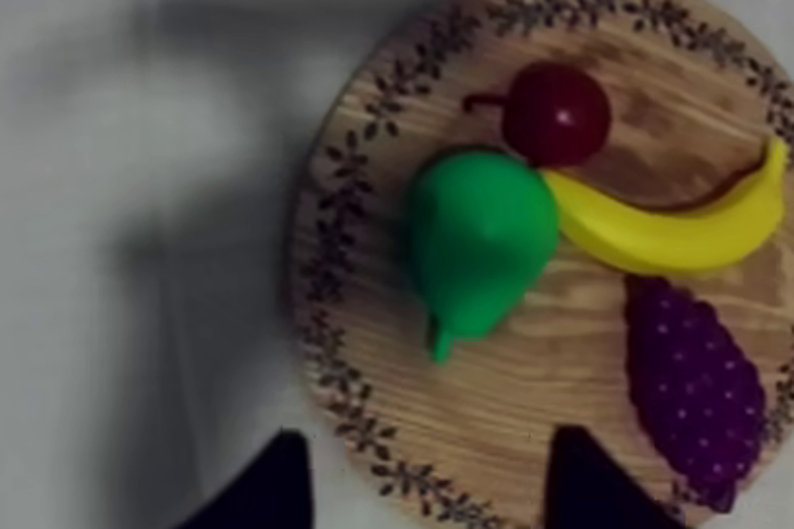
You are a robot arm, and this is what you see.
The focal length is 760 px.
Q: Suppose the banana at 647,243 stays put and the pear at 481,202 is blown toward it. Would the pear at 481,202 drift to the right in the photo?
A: yes
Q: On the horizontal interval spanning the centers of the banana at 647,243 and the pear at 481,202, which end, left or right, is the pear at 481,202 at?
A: left
